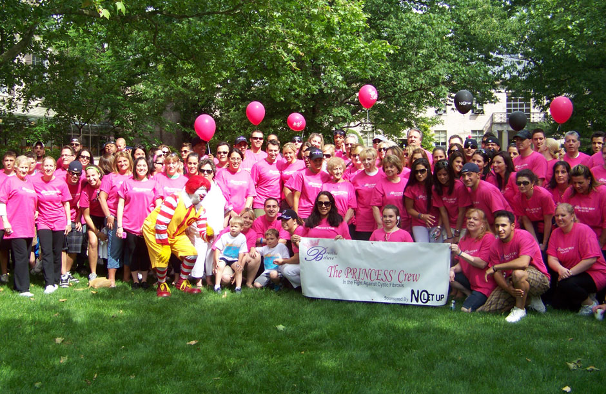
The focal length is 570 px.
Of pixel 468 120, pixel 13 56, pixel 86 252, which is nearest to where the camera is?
pixel 86 252

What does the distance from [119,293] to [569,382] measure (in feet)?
18.7

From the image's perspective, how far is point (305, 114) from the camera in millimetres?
22781

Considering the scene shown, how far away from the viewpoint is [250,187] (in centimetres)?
912

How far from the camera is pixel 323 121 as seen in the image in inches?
863

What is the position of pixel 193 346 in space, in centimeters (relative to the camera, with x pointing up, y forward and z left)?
(-149, 570, 109)

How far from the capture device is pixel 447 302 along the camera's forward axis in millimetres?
7344

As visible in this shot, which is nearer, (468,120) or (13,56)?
(13,56)

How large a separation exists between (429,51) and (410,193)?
14929 mm

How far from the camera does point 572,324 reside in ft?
20.7

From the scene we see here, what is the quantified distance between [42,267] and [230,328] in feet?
13.1

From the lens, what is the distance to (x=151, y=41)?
15.4m

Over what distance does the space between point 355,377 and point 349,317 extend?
1.75 meters

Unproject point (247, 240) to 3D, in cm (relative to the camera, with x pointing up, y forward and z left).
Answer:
(-65, 859, 84)

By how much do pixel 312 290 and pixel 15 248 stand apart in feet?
13.5

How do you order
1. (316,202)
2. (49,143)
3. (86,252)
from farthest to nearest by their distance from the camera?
(49,143) > (86,252) > (316,202)

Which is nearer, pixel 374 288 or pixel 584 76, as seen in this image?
pixel 374 288

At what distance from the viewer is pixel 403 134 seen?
3148cm

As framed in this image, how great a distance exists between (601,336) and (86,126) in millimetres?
20335

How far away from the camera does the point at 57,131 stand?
722 inches

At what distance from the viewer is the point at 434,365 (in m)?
5.18

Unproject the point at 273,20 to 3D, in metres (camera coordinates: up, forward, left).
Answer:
(4.60, 14.95, 0.78)

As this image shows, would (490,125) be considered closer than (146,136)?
No
